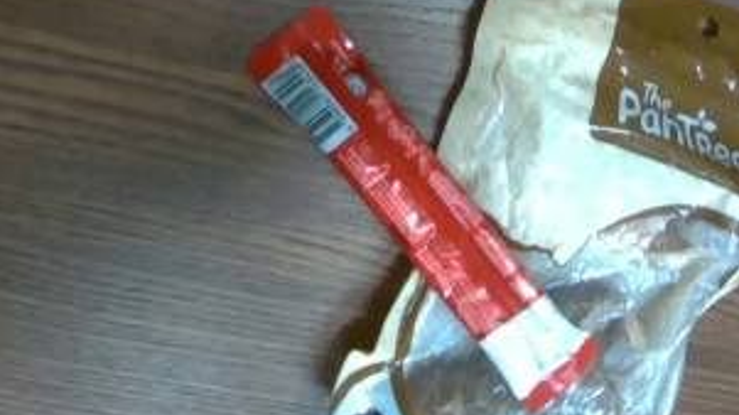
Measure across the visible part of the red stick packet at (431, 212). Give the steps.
Real size ≈ 15.6 cm
Edges: (280, 30), (571, 382)
Size in pixels = sqrt((571 - 280)^2 + (382 - 30)^2) = 457 px
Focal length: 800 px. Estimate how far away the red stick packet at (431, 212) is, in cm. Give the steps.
Distance = focal length * real size / size in pixels = 800 * 15.6 / 457 = 27.3 cm
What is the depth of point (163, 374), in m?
0.291
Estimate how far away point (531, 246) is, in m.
0.272
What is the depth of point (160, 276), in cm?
28.2
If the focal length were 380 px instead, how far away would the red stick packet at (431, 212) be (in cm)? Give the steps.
Distance = focal length * real size / size in pixels = 380 * 15.6 / 457 = 13.0 cm
